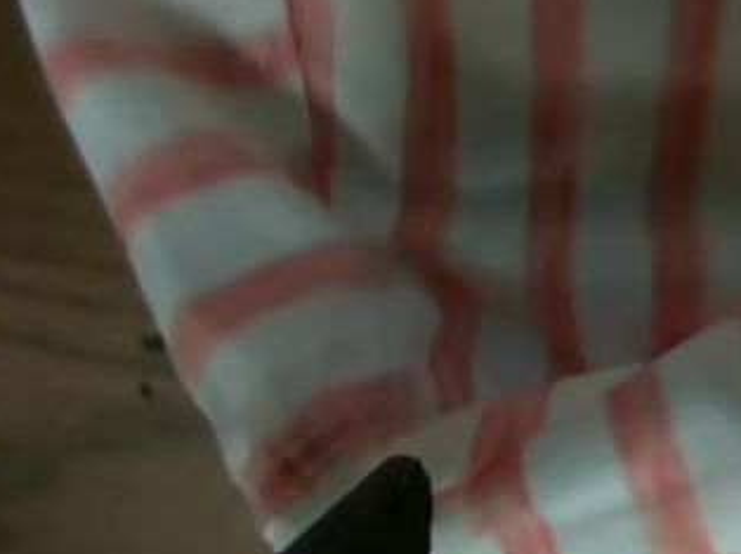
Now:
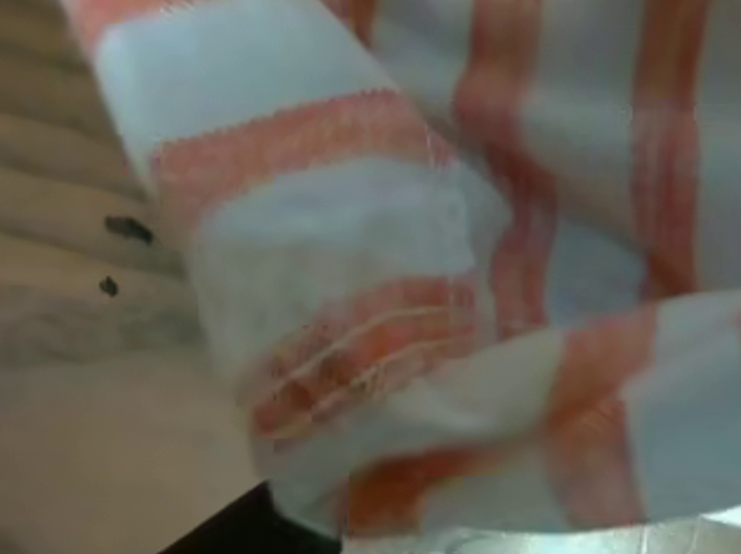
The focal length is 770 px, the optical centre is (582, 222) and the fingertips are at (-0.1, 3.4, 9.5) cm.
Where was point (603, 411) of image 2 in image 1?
[510, 469]
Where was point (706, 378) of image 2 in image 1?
[583, 441]
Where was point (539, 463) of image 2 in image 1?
[464, 511]
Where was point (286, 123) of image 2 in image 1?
[271, 273]
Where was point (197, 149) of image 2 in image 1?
[208, 299]
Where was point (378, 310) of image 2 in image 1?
[342, 404]
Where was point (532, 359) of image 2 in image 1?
[458, 432]
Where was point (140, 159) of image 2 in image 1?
[165, 312]
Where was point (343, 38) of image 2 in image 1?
[307, 205]
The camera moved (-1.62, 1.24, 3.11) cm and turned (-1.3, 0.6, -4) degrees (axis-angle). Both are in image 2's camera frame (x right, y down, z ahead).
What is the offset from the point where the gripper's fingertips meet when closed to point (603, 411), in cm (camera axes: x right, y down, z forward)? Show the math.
In image 1: (510, 469)
Lens distortion: small
Without the rotation = (510, 469) rotated by (1.3, -0.6, 4) degrees = (486, 444)
Shift in x = 486 - 603 = -117 px
Pixels from centre = 486 - 582 = -96 px
Depth = (focal length × move right - pixels from centre × move ahead) / shift = (770 × (-1.62) - (-96) × 3.11) / (-117) = (-1247.4 - (-298.56)) / (-117) = -948.84 / (-117) = 8.1 cm
Right of the camera = (x - centre x) × depth / focal length = (603 - 582) × 8.1 / 770 = 0.2 cm
Down from the camera = (y - centre y) × depth / focal length = (411 - 222) × 8.1 / 770 = 2.0 cm
From the fingertips = (right, down, depth) - fingertips = (0.2, 2.0, 8.1) - (-0.1, 3.4, 9.5) = (0.3, -1.4, -1.4) cm
Would the fingertips close on that exact spot? no
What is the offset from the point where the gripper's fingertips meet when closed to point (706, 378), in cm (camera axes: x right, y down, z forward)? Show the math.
In image 1: (583, 441)
Lens distortion: small
Without the rotation = (583, 441) rotated by (1.3, -0.6, 4) degrees = (560, 422)
Shift in x = 560 - 706 = -146 px
Pixels from centre = 560 - 582 = -22 px
Depth = (focal length × move right - pixels from centre × move ahead) / shift = (770 × (-1.62) - (-22) × 3.11) / (-146) = (-1247.4 - (-68.42)) / (-146) = -1178.98 / (-146) = 8.1 cm
Right of the camera = (x - centre x) × depth / focal length = (706 - 582) × 8.1 / 770 = 1.3 cm
Down from the camera = (y - centre y) × depth / focal length = (378 - 222) × 8.1 / 770 = 1.6 cm
From the fingertips = (right, down, depth) - fingertips = (1.3, 1.6, 8.1) - (-0.1, 3.4, 9.5) = (1.4, -1.8, -1.4) cm
Would the fingertips close on that exact spot? no
